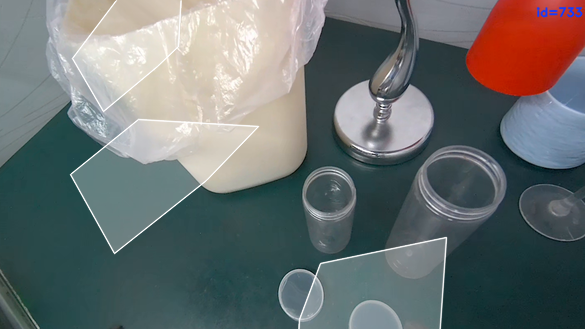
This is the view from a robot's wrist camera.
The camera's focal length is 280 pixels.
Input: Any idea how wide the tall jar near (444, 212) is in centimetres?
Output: 6.2
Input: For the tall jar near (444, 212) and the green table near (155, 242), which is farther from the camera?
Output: green table
